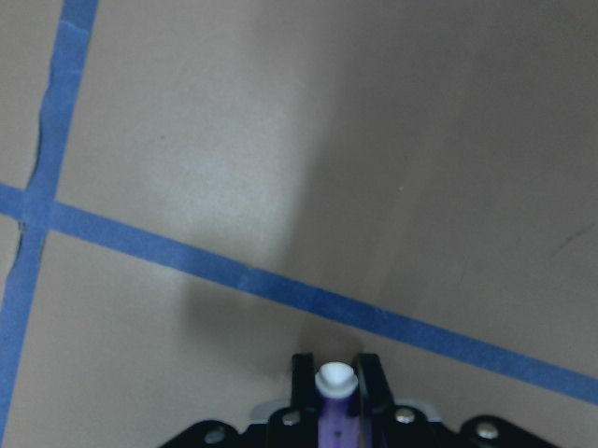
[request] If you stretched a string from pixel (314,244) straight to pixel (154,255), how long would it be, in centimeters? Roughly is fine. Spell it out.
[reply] Five centimetres.
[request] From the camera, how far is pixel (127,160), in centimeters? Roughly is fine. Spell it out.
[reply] Fourteen centimetres.
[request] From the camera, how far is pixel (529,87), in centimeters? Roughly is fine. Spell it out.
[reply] Thirteen centimetres.
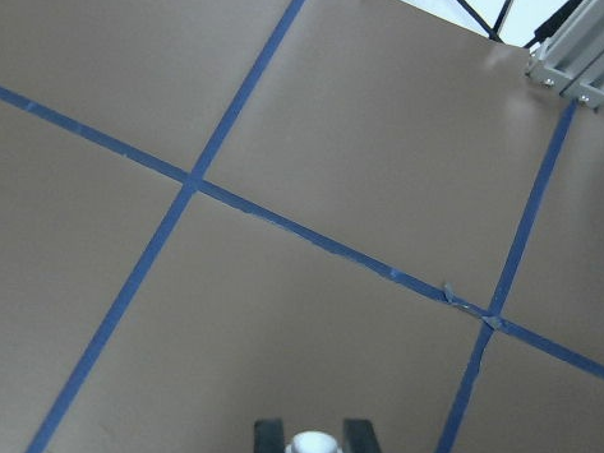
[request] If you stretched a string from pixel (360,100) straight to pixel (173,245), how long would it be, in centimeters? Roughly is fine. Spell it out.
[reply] Twenty centimetres.
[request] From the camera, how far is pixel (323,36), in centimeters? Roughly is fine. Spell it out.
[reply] Fifty-one centimetres.
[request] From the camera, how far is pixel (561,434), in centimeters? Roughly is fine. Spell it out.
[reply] Forty-two centimetres.
